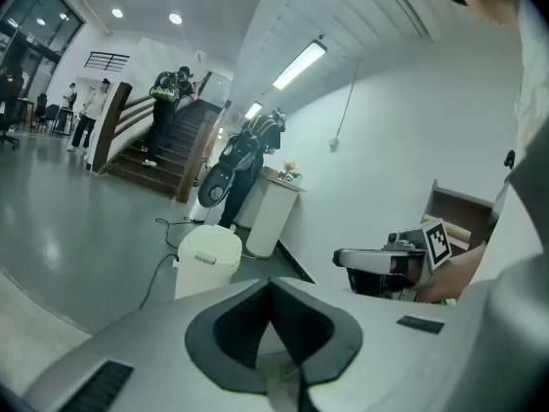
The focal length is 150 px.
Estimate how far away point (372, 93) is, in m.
1.097
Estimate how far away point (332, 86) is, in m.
1.770
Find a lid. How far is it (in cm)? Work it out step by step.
Location: (216, 242)
Edge pixels: (192, 231), (240, 252)
Size in pixels = √((240 - 192)² + (252 - 231)²) = 52 px
True size ≈ 21.8 cm
Distance = focal length × true size / size in pixels = 150 × 21.8 / 52 = 62.9 cm
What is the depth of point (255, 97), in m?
3.403
